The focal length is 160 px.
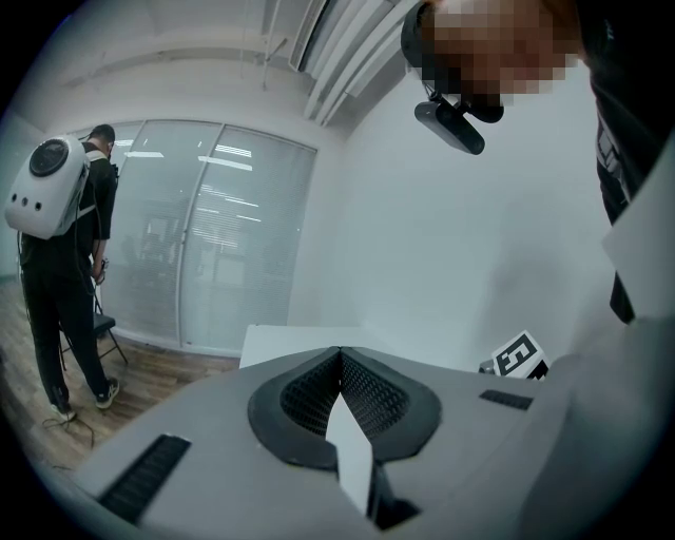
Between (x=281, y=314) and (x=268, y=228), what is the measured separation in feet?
2.864

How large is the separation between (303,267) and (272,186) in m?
0.871

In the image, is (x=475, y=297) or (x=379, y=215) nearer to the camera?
(x=475, y=297)

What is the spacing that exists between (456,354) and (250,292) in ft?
5.199

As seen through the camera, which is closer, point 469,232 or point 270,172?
point 469,232

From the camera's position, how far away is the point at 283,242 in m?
1.497

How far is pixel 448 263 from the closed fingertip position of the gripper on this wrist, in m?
0.553

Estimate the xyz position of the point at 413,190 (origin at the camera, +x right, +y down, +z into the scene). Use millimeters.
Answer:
(361, -385, 679)

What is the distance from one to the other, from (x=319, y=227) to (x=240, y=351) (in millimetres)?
1532

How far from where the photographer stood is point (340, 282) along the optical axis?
4.059 ft

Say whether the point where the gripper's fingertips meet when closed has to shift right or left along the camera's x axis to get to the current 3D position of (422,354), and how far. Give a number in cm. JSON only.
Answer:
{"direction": "right", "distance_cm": 31.3}

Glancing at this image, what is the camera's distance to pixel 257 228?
4.554ft

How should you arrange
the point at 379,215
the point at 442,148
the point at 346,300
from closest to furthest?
the point at 442,148 < the point at 379,215 < the point at 346,300

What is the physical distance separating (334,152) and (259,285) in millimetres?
1675

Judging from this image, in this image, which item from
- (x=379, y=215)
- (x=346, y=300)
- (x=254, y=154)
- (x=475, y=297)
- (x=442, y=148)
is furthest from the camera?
(x=254, y=154)

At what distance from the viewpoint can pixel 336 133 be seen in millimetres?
1576

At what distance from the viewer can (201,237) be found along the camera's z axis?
118.0 centimetres

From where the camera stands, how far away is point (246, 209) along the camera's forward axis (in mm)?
1324

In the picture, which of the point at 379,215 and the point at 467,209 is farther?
the point at 379,215

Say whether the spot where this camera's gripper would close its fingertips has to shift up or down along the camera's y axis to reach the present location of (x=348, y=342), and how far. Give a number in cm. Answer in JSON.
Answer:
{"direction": "down", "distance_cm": 27.3}

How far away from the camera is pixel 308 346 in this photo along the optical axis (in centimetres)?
58.4

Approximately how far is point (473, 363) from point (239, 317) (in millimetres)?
1726

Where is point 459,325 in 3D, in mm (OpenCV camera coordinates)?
(393, 180, 432)

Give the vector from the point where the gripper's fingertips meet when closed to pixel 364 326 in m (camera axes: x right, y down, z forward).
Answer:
(0.140, 0.272, 0.774)

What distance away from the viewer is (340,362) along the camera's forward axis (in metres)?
0.098

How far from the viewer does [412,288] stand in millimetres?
633

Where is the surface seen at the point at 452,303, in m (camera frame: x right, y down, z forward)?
(0.386, 0.112, 0.467)
